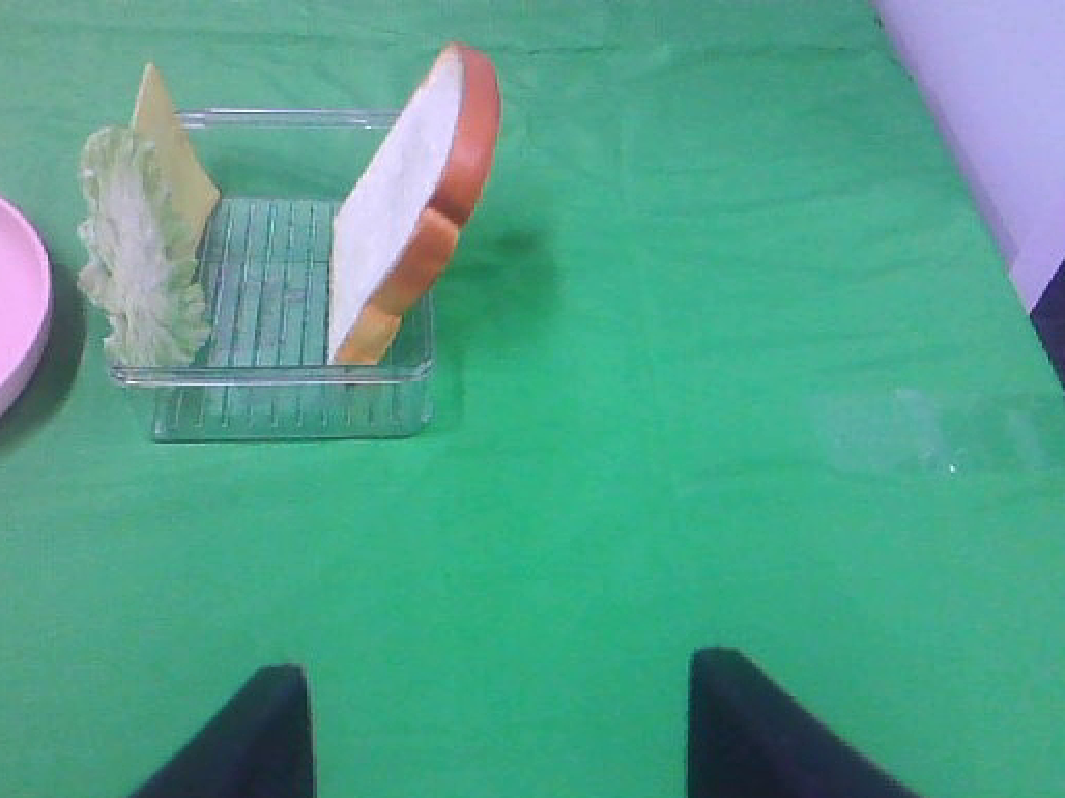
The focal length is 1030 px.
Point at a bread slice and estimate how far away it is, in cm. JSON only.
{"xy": [411, 202], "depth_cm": 43.4}
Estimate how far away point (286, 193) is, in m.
0.568
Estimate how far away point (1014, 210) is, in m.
0.597
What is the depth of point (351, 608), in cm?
40.4
